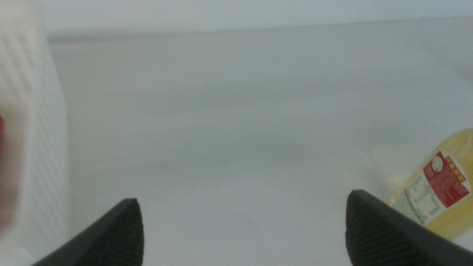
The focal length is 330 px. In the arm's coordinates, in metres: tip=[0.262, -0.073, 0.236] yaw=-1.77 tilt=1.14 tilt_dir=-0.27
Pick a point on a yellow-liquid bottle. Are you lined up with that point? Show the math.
Yellow-liquid bottle: pixel (432, 199)
Going straight down, the gripper lands: below the picture
Offset right in the picture: about 0.184 m
Offset up in the picture: about 0.092 m
Picture right, in the arm's axes = (cos(yaw), sin(yaw)) = (cos(-1.77), sin(-1.77)) = (-0.198, -0.980)
Picture up, in the arm's axes = (-sin(yaw), cos(yaw)) = (0.980, -0.198)
Move = offset right * picture right + offset up * picture up = 0.184 * (-0.198, -0.980) + 0.092 * (0.980, -0.198) = (0.054, -0.199) m
Target = tip + move = (0.262, -0.073) + (0.054, -0.199) = (0.316, -0.272) m
Length of the move = sqrt(0.054^2 + (-0.199)^2) = 0.206 m
Lined up (within 0.02 m)? 0.206 >= 0.02, so no
